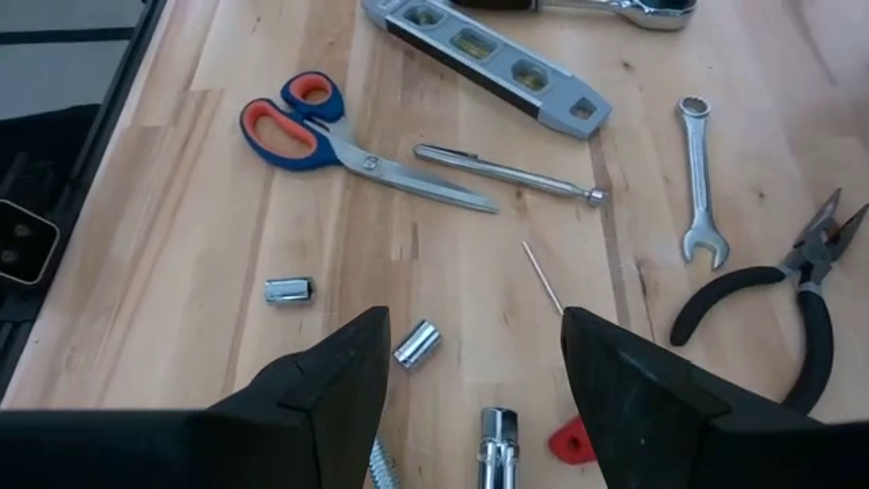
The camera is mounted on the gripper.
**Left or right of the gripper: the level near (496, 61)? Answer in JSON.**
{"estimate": "right"}

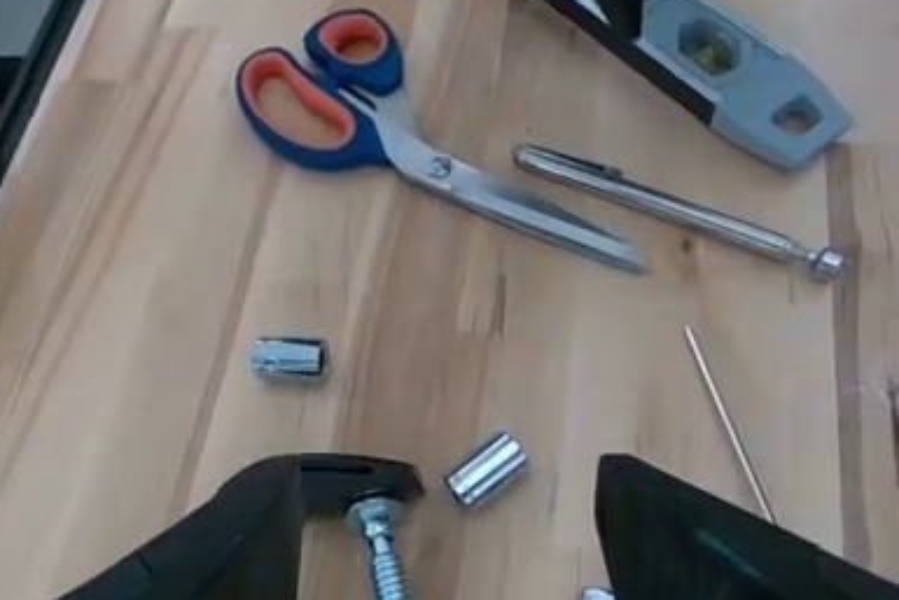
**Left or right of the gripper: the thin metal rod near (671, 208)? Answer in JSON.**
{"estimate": "right"}

